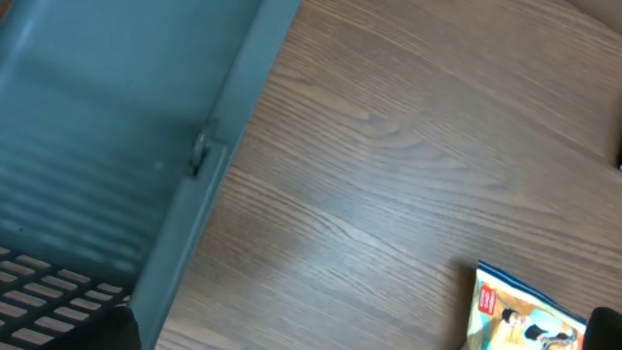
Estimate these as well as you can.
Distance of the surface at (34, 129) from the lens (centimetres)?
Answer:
roughly 41.9 centimetres
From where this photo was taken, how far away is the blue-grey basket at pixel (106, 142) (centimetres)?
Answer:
roughly 42.4 centimetres
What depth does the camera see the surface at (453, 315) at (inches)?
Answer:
roughly 18.3 inches
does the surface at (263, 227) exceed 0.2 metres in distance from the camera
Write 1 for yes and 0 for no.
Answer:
1
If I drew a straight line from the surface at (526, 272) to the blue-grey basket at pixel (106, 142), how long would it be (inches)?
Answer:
roughly 18.7 inches
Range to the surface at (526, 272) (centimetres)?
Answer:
roughly 47.5 centimetres
